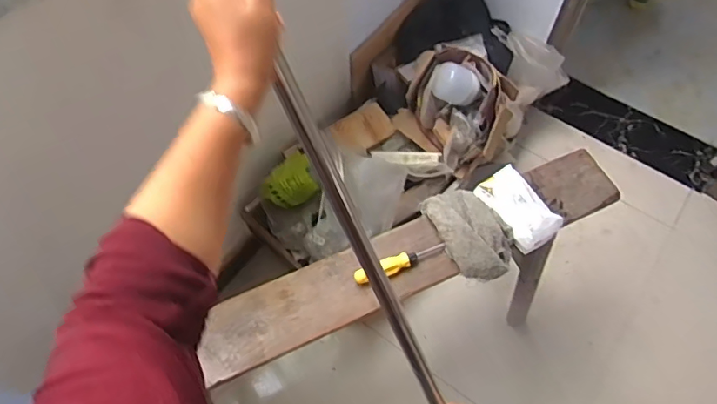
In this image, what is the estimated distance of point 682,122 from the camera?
5.143ft

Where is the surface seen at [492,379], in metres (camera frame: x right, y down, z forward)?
(0.349, 0.459, 1.324)

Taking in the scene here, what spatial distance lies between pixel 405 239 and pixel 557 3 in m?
0.701

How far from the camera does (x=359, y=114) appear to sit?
1.317 meters

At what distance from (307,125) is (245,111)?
72 millimetres

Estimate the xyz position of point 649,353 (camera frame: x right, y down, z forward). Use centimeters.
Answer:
(75.9, 39.6, 133.3)

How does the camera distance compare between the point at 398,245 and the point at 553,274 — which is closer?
the point at 398,245

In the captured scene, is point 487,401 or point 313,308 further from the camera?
point 487,401

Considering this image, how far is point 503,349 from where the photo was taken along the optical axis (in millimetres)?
1338

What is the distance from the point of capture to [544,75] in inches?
54.30

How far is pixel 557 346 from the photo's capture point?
133.5 cm

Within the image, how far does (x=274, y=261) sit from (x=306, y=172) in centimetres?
37.0

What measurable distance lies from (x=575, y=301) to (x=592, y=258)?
0.425 feet

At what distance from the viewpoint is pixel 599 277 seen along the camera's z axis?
1393mm

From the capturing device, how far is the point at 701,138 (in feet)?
5.106

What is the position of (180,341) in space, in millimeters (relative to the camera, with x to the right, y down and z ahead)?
(-116, 91, 334)

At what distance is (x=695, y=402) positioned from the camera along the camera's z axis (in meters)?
1.267

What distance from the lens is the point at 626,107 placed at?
170.6 cm

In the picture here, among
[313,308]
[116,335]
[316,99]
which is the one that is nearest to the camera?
[116,335]

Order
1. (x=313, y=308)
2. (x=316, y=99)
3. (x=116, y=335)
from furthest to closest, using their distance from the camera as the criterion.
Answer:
(x=316, y=99)
(x=313, y=308)
(x=116, y=335)

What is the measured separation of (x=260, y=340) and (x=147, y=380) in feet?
2.153

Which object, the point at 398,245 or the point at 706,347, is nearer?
the point at 398,245

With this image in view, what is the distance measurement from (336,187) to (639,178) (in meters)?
1.346
